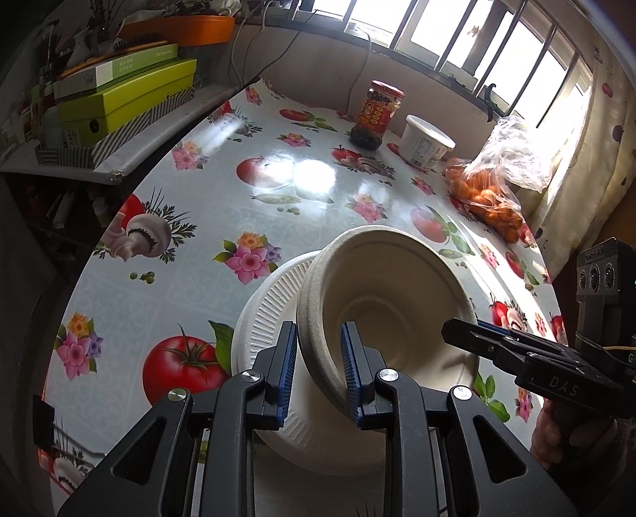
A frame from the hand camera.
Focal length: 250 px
How much distance separates the camera from the spot at pixel (182, 375)?
Answer: 0.143m
distance camera the spot at pixel (283, 83)
Answer: 0.519m
Now find how far the spot at pixel (383, 275) is from the spot at pixel (371, 193).
Answer: 0.196m
Which sits closer to the camera, the spot at pixel (383, 275) or the spot at pixel (371, 193), in this frame?
Answer: The spot at pixel (383, 275)
Report the depth difference of the spot at pixel (248, 273) with respect to the spot at pixel (429, 340).
Answer: 0.040m
